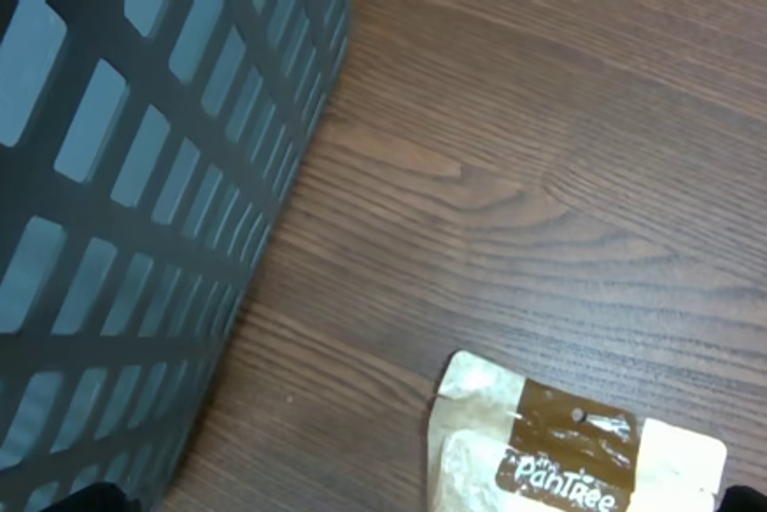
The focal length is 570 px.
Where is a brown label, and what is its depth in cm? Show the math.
Location: (569, 462)
Endpoints: (512, 435), (632, 473)
Size in the image = sqrt((632 - 512)^2 + (473 - 435)^2) = 126 px
Actual size ≈ 6.8 cm
Distance from the camera = focal length * actual size / size in the image = 570 * 6.8 / 126 = 30.8 cm
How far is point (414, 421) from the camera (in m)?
0.324
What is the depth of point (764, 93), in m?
0.329
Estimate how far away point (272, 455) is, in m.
0.326
